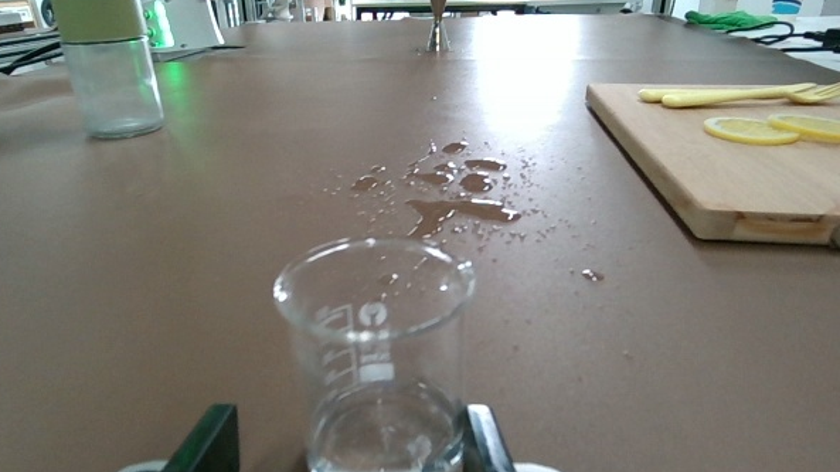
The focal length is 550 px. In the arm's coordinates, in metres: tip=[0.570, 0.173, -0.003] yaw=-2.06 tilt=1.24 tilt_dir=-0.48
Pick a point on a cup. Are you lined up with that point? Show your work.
Cup: at (373, 306)
Where the gripper would land if it went straight down: (354, 430)
Offset right in the image: about 0.004 m
Offset up in the image: about 0.070 m
Image right, in the arm's axes = (cos(yaw), sin(yaw)) = (cos(-2.06), sin(-2.06)) = (-0.470, -0.883)
Image up, in the arm's axes = (-sin(yaw), cos(yaw)) = (0.883, -0.470)
Move = offset right * image right + offset up * image up = 0.004 * (-0.470, -0.883) + 0.070 * (0.883, -0.470) = (0.060, -0.036) m
Goal = tip + move = (0.570, 0.173) + (0.060, -0.036) = (0.630, 0.137) m
Length of the move = sqrt(0.060^2 + (-0.036)^2) = 0.070 m
Lined up (within 0.02 m)? 0.070 >= 0.02, so no
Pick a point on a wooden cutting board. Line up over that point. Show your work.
Wooden cutting board: at (734, 192)
Where the gripper would land if it went straight down: (354, 430)
Offset right in the image: about 0.194 m
Offset up in the image: about 0.141 m
Image right, in the arm's axes = (cos(yaw), sin(yaw)) = (cos(-2.06), sin(-2.06)) = (-0.470, -0.883)
Image up, in the arm's axes = (-sin(yaw), cos(yaw)) = (0.883, -0.470)
Move = offset right * image right + offset up * image up = 0.194 * (-0.470, -0.883) + 0.141 * (0.883, -0.470) = (0.033, -0.238) m
Goal = tip + move = (0.570, 0.173) + (0.033, -0.238) = (0.603, -0.065) m
Length of the move = sqrt(0.033^2 + (-0.238)^2) = 0.240 m
Lined up before the move (within 0.02 m)? 0.240 >= 0.02, so no
